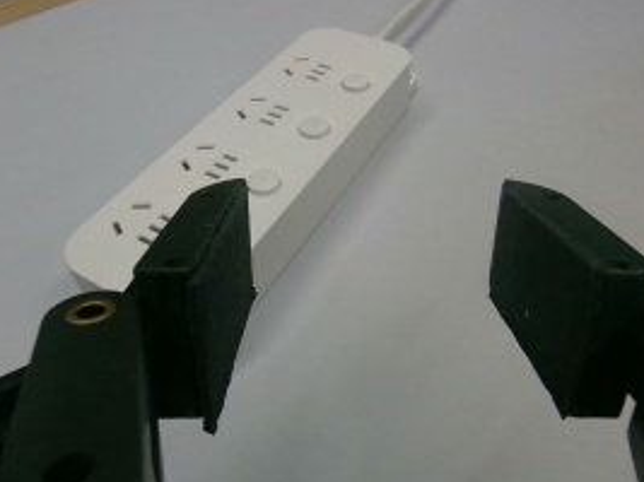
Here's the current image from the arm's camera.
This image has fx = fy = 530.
Camera-wise, point (312, 80) or point (133, 324), which is closer? Answer: Point (133, 324) is closest.
Camera-wise, point (435, 234) or point (413, 447), which is closer? Answer: Point (413, 447) is closest.
Camera-to-point (90, 256) range? Give it in inches. Answer: Somewhere near 7.9 in.
Is point (437, 275) more than 20 in from where the picture was taken? Answer: No.
How far away from the viewer does point (505, 350) sit? Give it in inches. Answer: I'd say 7.9 in.
